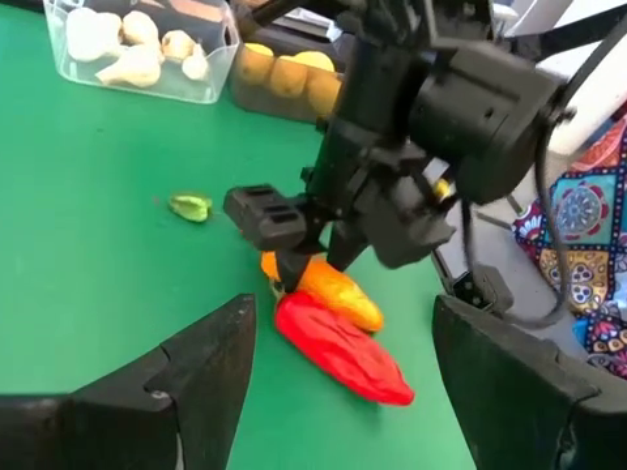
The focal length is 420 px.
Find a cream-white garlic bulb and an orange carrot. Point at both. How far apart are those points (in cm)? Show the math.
Cream-white garlic bulb: at (136, 69), depth ≈ 46.9 cm
Orange carrot: at (327, 285), depth ≈ 35.5 cm
Difference across the image ≈ 30.8 cm
Depth difference = 46.9 - 35.5 = 11.4 cm
Straight-line distance = √(difference across the image² + depth difference²) = √(30.8² + 11.4²) = 32.8 cm
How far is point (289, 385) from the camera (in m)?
0.321
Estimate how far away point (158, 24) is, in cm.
53.1
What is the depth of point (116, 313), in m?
0.307
